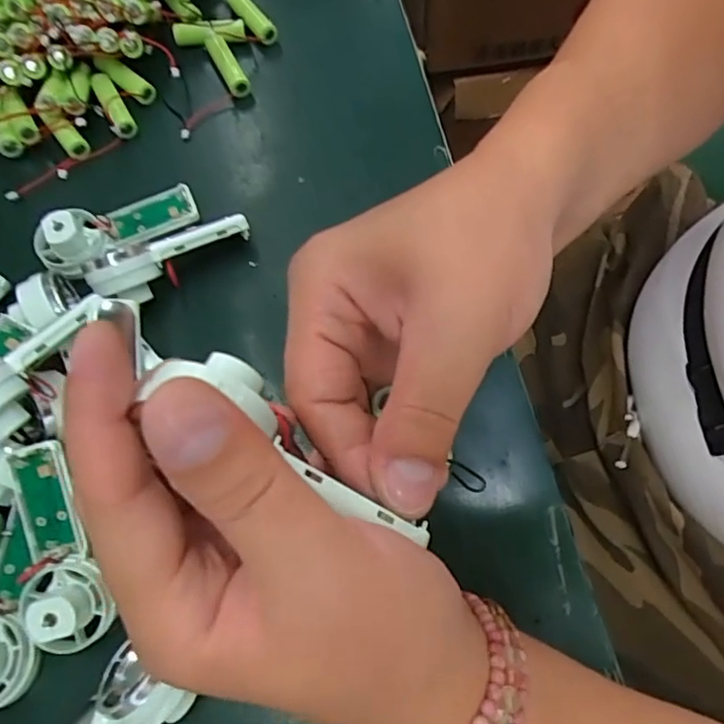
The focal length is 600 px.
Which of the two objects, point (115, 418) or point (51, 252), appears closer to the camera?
point (115, 418)

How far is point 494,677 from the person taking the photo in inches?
6.88

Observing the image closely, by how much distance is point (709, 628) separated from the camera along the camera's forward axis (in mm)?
382

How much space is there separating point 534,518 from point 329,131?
0.921ft

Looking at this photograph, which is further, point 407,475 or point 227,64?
point 227,64

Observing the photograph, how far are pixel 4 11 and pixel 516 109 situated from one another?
35.7 centimetres

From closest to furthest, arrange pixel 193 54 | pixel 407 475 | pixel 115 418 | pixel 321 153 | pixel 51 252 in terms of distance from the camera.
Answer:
pixel 115 418, pixel 407 475, pixel 51 252, pixel 321 153, pixel 193 54

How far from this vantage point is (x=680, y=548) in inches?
14.66

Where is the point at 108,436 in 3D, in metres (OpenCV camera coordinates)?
(-0.062, 0.018, 0.147)

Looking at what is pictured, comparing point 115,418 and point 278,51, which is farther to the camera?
point 278,51

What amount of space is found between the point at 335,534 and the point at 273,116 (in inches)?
13.14

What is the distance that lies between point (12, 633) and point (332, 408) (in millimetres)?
203

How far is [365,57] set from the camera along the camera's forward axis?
0.425m

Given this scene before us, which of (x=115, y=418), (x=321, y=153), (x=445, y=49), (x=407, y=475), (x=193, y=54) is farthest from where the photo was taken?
(x=445, y=49)

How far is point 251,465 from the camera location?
0.139 meters

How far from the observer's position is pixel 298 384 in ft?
0.627

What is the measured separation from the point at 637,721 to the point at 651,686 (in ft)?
0.681

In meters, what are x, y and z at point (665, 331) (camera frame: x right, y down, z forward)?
(0.203, -0.020, 0.399)

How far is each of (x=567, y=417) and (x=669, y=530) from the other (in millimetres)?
108

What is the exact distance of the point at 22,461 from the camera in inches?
10.84

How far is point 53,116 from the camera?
0.385 meters

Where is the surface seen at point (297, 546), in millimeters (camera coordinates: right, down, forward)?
(-15, 42, 137)

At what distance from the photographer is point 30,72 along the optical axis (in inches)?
14.93
